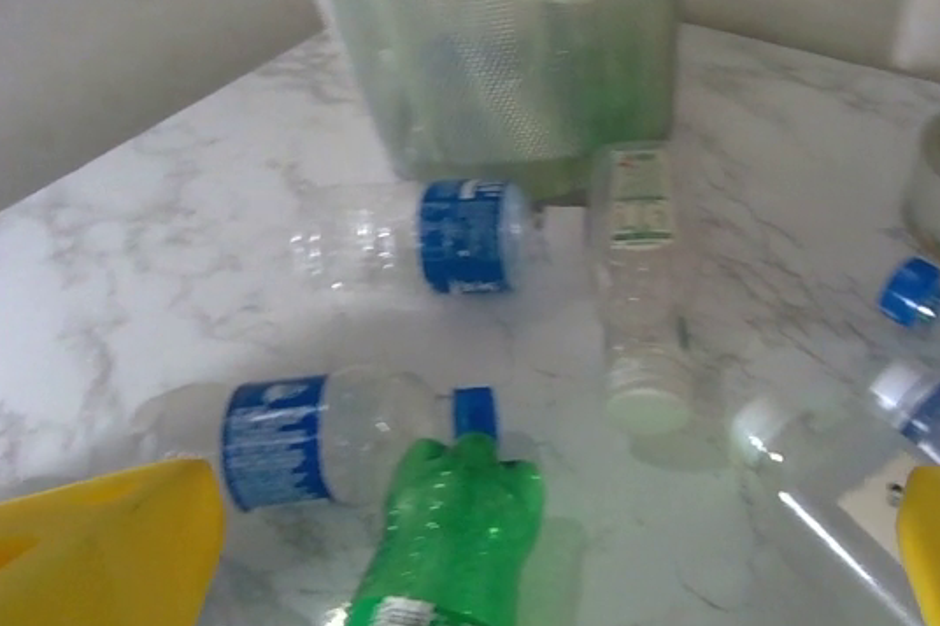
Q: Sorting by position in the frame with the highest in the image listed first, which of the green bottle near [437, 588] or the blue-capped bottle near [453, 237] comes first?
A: the blue-capped bottle
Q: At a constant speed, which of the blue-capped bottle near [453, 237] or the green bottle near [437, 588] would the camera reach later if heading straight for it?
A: the blue-capped bottle
